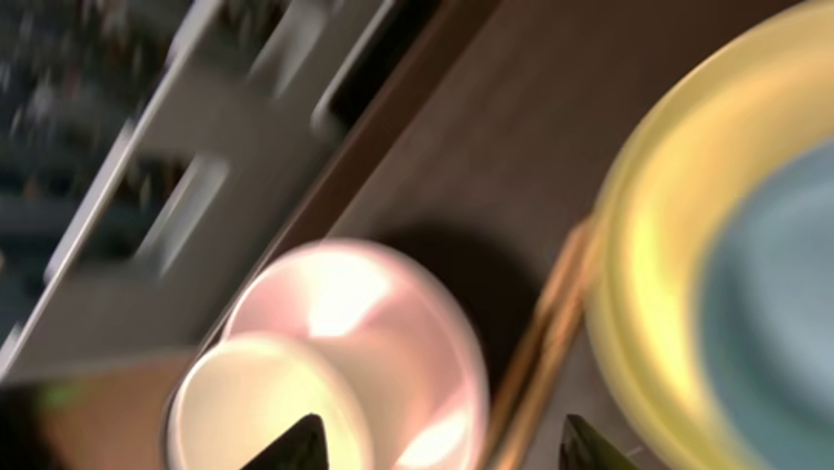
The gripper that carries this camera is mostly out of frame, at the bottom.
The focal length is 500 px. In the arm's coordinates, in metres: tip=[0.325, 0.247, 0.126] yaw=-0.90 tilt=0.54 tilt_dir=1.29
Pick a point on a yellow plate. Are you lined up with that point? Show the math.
Yellow plate: at (643, 308)
Going straight down, the gripper lands at: (535, 356)
Gap right in the picture ~ 0.044 m
Gap up in the picture ~ 0.023 m
Picture right, in the arm's axes = (cos(yaw), sin(yaw)) = (cos(-0.90), sin(-0.90)) = (0.622, -0.783)
Picture up, in the arm's axes = (-sin(yaw), cos(yaw)) = (0.783, 0.622)
Move = gap right * picture right + gap up * picture up = 0.044 * (0.622, -0.783) + 0.023 * (0.783, 0.622) = (0.045, -0.020) m
Target = tip + move = (0.325, 0.247) + (0.045, -0.020) = (0.370, 0.227) m
Length of the move = sqrt(0.045**2 + (-0.020)**2) = 0.049 m
Lined up (within 0.02 m)? 0.049 >= 0.02, so no
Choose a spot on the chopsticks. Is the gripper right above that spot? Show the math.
Chopsticks: at (542, 355)
Going straight down, the gripper lands at: (535, 356)
Gap right in the picture ~ 0.003 m
Gap up in the picture ~ 0.001 m
Picture right, in the arm's axes = (cos(yaw), sin(yaw)) = (cos(-0.90), sin(-0.90)) = (0.622, -0.783)
Picture up, in the arm's axes = (-sin(yaw), cos(yaw)) = (0.783, 0.622)
Move = gap right * picture right + gap up * picture up = 0.003 * (0.622, -0.783) + 0.001 * (0.783, 0.622) = (0.003, -0.002) m
Target = tip + move = (0.325, 0.247) + (0.003, -0.002) = (0.328, 0.245) m
Length of the move = sqrt(0.003**2 + (-0.002)**2) = 0.004 m
Lined up (within 0.02 m)? 0.004 < 0.02, so yes
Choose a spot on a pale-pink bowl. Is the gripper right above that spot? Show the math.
Pale-pink bowl: at (410, 355)
Going straight down, the gripper lands at: (535, 356)
Gap right in the picture ~ -0.041 m
Gap up in the picture ~ 0.005 m
Picture right, in the arm's axes = (cos(yaw), sin(yaw)) = (cos(-0.90), sin(-0.90)) = (0.622, -0.783)
Picture up, in the arm's axes = (-sin(yaw), cos(yaw)) = (0.783, 0.622)
Move = gap right * picture right + gap up * picture up = -0.041 * (0.622, -0.783) + 0.005 * (0.783, 0.622) = (-0.022, 0.035) m
Target = tip + move = (0.325, 0.247) + (-0.022, 0.035) = (0.303, 0.282) m
Length of the move = sqrt((-0.022)**2 + 0.035**2) = 0.041 m
Lined up (within 0.02 m)? 0.041 >= 0.02, so no
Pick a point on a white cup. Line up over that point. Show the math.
White cup: at (257, 424)
Going straight down, the gripper lands at: (535, 356)
Gap right in the picture ~ -0.082 m
Gap up in the picture ~ -0.017 m
Picture right, in the arm's axes = (cos(yaw), sin(yaw)) = (cos(-0.90), sin(-0.90)) = (0.622, -0.783)
Picture up, in the arm's axes = (-sin(yaw), cos(yaw)) = (0.783, 0.622)
Move = gap right * picture right + gap up * picture up = -0.082 * (0.622, -0.783) + (-0.017) * (0.783, 0.622) = (-0.064, 0.054) m
Target = tip + move = (0.325, 0.247) + (-0.064, 0.054) = (0.261, 0.301) m
Length of the move = sqrt((-0.064)**2 + 0.054**2) = 0.084 m
Lined up to begin with (within 0.02 m)? 0.084 >= 0.02, so no
